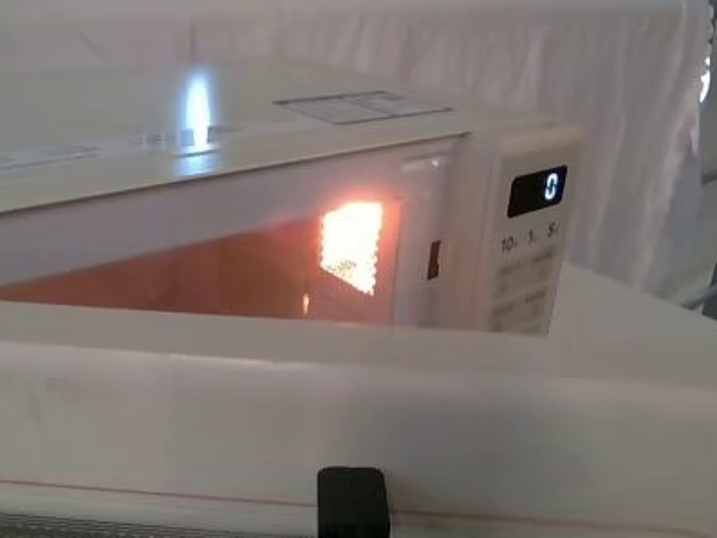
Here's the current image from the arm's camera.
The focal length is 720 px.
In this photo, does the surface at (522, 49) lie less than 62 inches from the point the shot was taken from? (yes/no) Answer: yes
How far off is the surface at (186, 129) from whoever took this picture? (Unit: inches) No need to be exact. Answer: roughly 14 inches
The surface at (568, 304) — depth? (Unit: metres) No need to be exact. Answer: roughly 0.77 metres
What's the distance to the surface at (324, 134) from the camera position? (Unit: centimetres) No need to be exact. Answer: roughly 36 centimetres
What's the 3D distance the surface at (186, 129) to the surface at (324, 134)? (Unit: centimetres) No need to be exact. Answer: roughly 7 centimetres
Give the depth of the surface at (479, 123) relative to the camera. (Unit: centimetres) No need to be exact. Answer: roughly 40 centimetres
